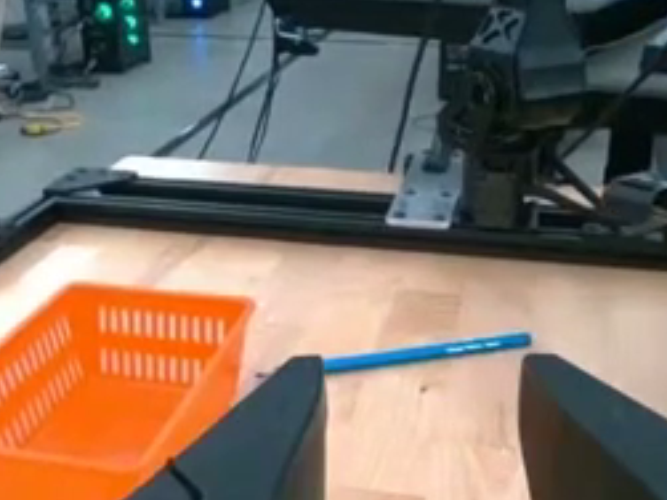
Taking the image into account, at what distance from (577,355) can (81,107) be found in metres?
4.036

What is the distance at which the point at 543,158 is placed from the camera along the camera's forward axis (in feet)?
2.148

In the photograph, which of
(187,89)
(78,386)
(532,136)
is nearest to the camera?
(78,386)

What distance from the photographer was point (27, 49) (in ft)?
15.499

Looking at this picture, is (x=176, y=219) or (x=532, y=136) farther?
(x=176, y=219)

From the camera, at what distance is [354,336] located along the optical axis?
544 millimetres

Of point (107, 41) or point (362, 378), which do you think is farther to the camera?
point (107, 41)

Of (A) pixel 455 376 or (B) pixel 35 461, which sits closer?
(B) pixel 35 461

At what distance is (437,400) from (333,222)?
0.761 feet

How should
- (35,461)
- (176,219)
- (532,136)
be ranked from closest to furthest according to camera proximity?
(35,461) → (532,136) → (176,219)

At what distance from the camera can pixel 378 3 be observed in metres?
1.038

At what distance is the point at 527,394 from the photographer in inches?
3.98

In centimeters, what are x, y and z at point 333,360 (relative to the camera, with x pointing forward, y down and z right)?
(51.6, 6.6, 0.0)

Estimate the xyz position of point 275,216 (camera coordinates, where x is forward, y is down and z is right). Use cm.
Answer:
(69.3, -2.7, -4.7)

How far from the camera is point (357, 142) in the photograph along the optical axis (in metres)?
3.259

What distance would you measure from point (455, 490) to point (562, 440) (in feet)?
1.098

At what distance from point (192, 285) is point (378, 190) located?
0.214 metres

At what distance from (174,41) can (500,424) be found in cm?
534.4

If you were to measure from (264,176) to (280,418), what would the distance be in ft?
2.366

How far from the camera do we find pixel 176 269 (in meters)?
0.641

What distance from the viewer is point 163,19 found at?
5758mm

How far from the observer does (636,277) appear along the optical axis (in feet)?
2.016

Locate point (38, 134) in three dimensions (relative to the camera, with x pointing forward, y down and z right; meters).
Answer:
(3.832, -0.513, -1.306)
